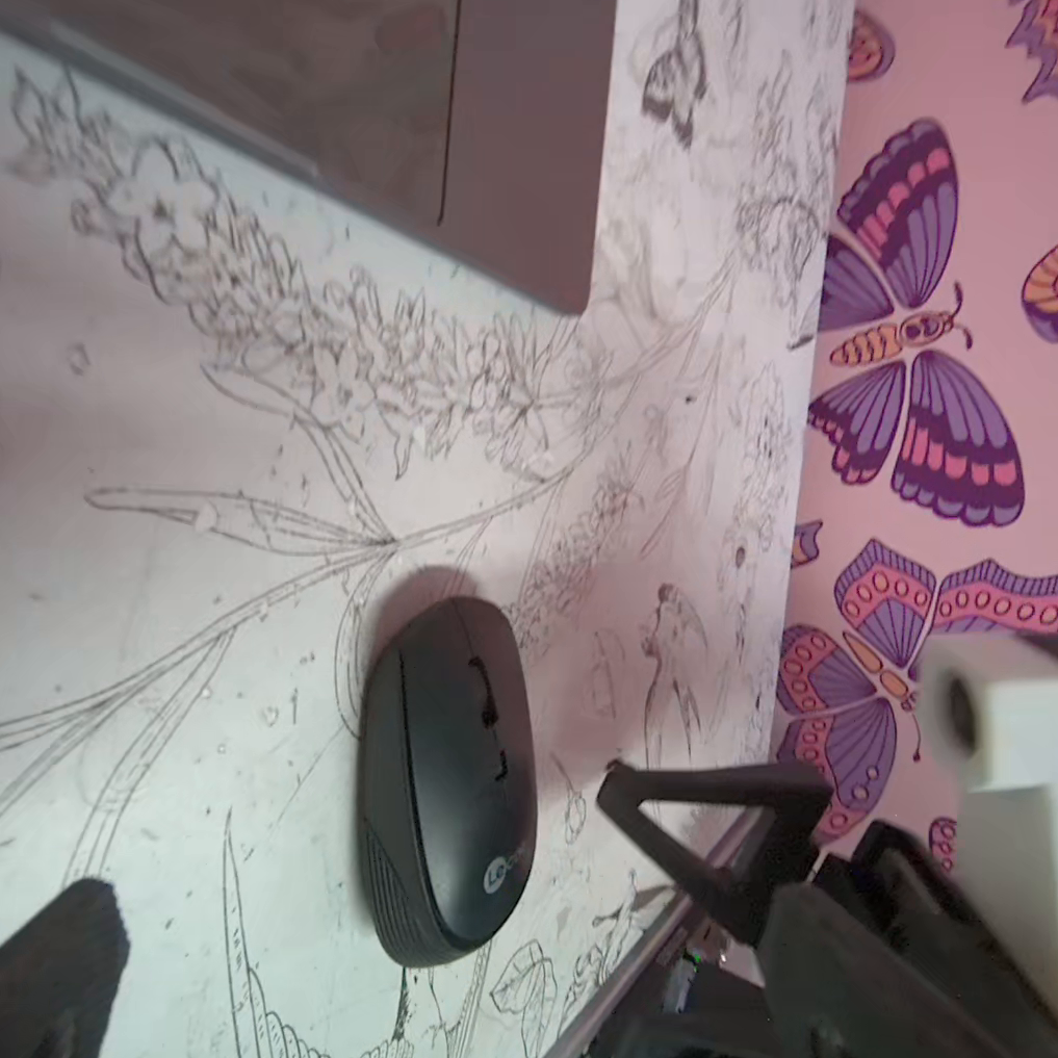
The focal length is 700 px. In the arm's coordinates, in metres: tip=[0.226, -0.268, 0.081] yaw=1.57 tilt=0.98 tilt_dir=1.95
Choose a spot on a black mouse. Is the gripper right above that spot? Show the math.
Black mouse: at (444, 741)
Spot straight below the gripper: (149, 767)
Error right in the picture ≈ 0.066 m
Error up in the picture ≈ -0.014 m (measured in the arm's xy plane; from this camera angle, the point appears above the landing spot)
Picture right, in the arm's axes = (cos(yaw), sin(yaw)) = (cos(1.57), sin(1.57)) = (0.001, 1.000)
Picture up, in the arm's axes = (-sin(yaw), cos(yaw)) = (-1.000, 0.001)
Move = error right × picture right + error up × picture up = 0.066 × (0.001, 1.000) + (-0.014) × (-1.000, 0.001) = (0.014, 0.066) m
New position = tip + move = (0.226, -0.268) + (0.014, 0.066) = (0.240, -0.202) m
Length of the move = √(0.014² + 0.066²) = 0.067 m
Lined up (within 0.02 m)? 0.067 ≥ 0.02, so no
